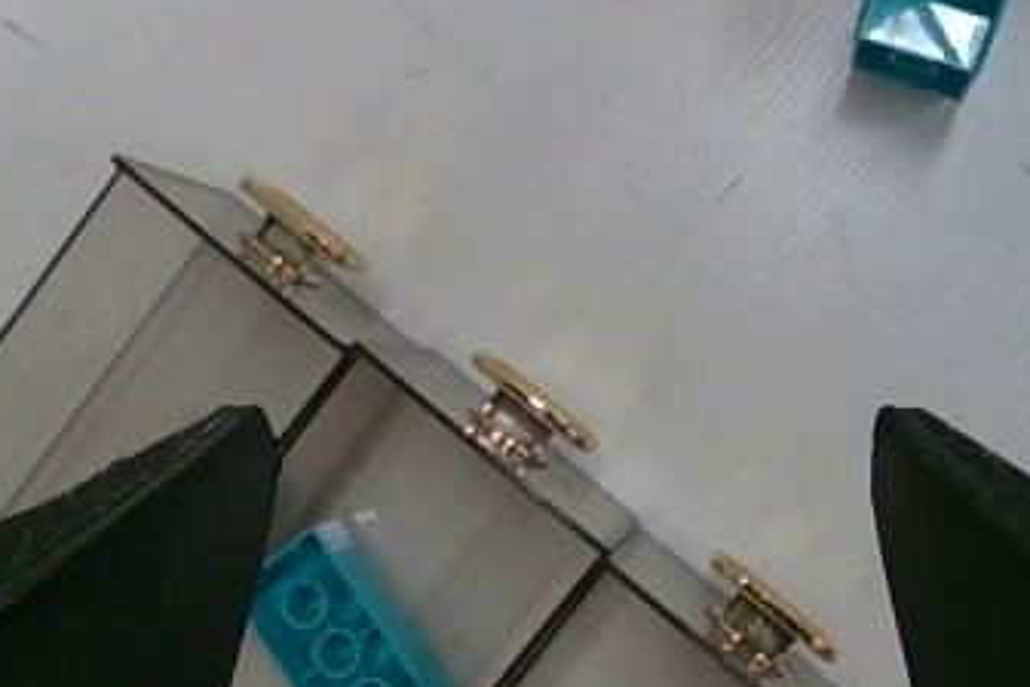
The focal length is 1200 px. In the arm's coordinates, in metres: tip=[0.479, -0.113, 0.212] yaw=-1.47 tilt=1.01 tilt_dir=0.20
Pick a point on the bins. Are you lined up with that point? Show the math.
Bins: at (387, 360)
Going straight down, the gripper lands at: (706, 435)
Offset right in the image ≈ -0.071 m
Offset up in the image ≈ 0.018 m
Image right, in the arm's axes = (cos(yaw), sin(yaw)) = (cos(-1.47), sin(-1.47)) = (0.101, -0.995)
Image up, in the arm's axes = (-sin(yaw), cos(yaw)) = (0.995, 0.101)
Move = offset right × image right + offset up × image up = -0.071 × (0.101, -0.995) + 0.018 × (0.995, 0.101) = (0.011, 0.072) m
Goal = tip + move = (0.479, -0.113) + (0.011, 0.072) = (0.490, -0.041) m
Length of the move = √(0.011² + 0.072²) = 0.073 m
Lined up (within 0.02 m)? 0.073 ≥ 0.02, so no
